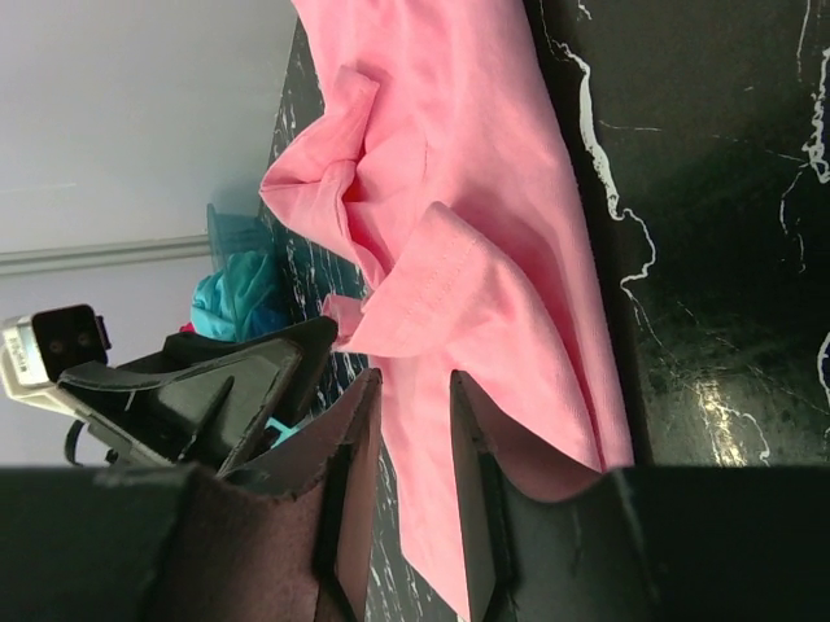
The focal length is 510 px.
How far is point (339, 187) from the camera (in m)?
0.272
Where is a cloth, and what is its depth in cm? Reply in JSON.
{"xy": [228, 310], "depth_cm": 67.4}
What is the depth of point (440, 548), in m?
0.284
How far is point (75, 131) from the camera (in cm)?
52.7
